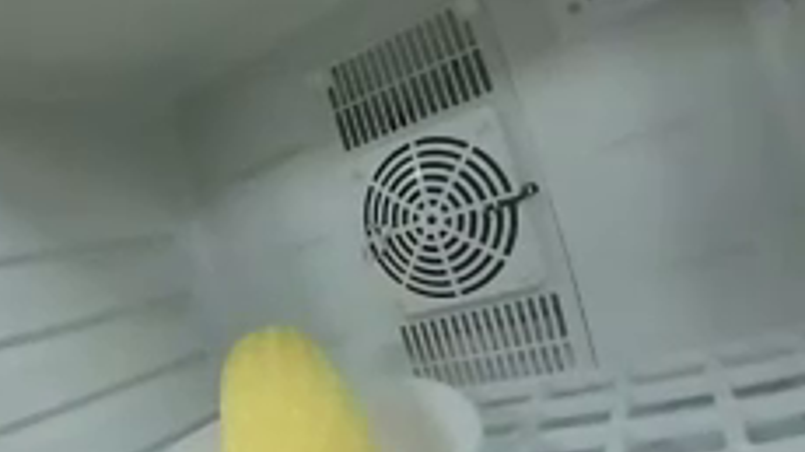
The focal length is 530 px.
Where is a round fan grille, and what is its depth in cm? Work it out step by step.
Location: (449, 211)
Opposite edges: (413, 295), (468, 136)
Size in the image = √((468 - 413)² + (295 - 136)²) = 168 px
Real size ≈ 8.6 cm
Depth = focal length · real size / size in the image = 530 · 8.6 / 168 = 27.1 cm
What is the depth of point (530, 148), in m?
0.24
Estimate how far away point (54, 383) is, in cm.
24.3
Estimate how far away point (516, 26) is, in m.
0.23
